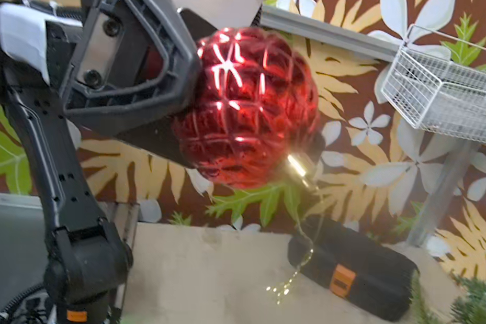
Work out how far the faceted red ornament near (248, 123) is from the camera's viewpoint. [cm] about 11.2 cm
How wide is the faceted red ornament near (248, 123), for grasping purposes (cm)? about 4.4 cm
